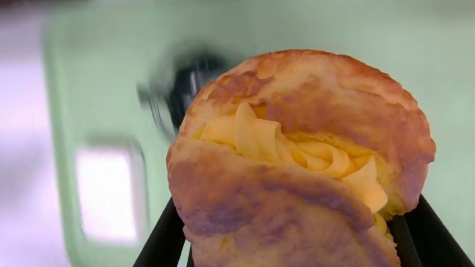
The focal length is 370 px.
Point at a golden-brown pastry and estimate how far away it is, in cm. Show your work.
Location: (301, 151)
Endpoints: (167, 168), (385, 223)
Span in the image = sqrt((385 - 167)^2 + (223 - 168)^2) = 225 px
Real span ≈ 5.6 cm
Distance from the camera = focal length * real span / span in the image = 370 * 5.6 / 225 = 9.2 cm
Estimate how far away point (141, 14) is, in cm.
32.4
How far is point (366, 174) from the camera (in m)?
0.09
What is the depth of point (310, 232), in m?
0.08
